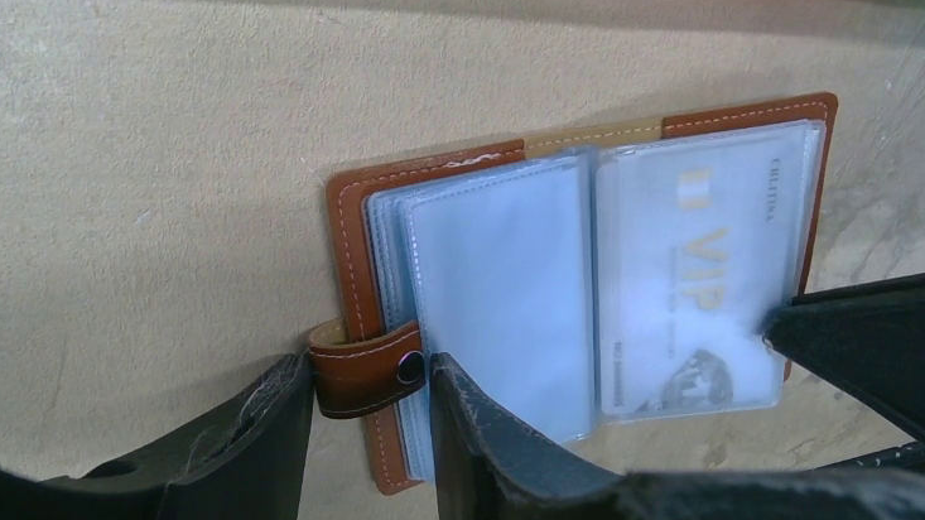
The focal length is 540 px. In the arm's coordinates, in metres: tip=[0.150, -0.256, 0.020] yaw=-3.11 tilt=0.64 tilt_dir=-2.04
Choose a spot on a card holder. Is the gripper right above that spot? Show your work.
Card holder: at (369, 375)
Where the gripper would land: (369, 365)
Offset right in the picture ≈ -0.002 m
Offset up in the picture ≈ 0.000 m
Picture right, in the arm's axes = (cos(yaw), sin(yaw)) = (cos(-3.11), sin(-3.11)) = (-1.000, -0.032)
Picture up, in the arm's axes = (-sin(yaw), cos(yaw)) = (0.032, -1.000)
Move = offset right * picture right + offset up * picture up = -0.002 * (-1.000, -0.032) + 0.000 * (0.032, -1.000) = (0.002, 0.000) m
New position = tip + move = (0.150, -0.256) + (0.002, 0.000) = (0.152, -0.256) m
Length of the move = sqrt(0.002^2 + 0.000^2) = 0.002 m
Lined up (within 0.02 m)? 0.002 < 0.02, so yes
